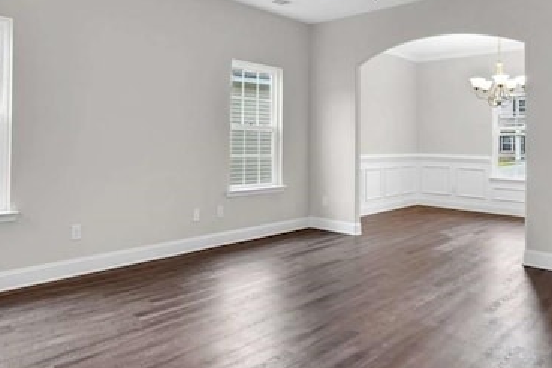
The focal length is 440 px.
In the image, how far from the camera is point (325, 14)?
581 centimetres

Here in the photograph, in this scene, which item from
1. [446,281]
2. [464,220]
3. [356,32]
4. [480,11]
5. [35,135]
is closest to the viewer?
[35,135]

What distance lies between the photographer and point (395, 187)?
344 inches

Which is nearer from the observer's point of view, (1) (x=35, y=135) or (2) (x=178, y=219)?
(1) (x=35, y=135)

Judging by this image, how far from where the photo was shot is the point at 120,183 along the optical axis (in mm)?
4181

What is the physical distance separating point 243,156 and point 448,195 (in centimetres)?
495

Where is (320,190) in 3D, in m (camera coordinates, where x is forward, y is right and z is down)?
(6.43, 0.61, 0.08)

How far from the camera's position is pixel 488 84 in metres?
7.13

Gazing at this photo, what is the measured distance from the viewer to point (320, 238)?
5837mm

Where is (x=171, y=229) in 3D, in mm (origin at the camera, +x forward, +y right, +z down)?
(4704, -1135, 481)

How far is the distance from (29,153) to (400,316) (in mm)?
3145

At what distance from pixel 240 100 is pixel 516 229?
4382 millimetres

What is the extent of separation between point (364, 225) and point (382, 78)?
2.96 meters

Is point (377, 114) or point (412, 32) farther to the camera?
point (377, 114)

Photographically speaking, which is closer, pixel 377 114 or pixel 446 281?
pixel 446 281

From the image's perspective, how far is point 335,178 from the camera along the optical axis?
6256mm

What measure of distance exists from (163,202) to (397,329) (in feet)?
8.48

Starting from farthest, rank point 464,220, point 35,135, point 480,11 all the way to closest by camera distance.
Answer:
point 464,220 > point 480,11 > point 35,135

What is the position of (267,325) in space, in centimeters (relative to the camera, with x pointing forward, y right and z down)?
(306, -7, 93)

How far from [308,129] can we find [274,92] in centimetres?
81

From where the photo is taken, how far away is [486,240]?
6.07m

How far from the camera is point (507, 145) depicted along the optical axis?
27.6ft

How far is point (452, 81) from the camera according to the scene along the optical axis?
345 inches
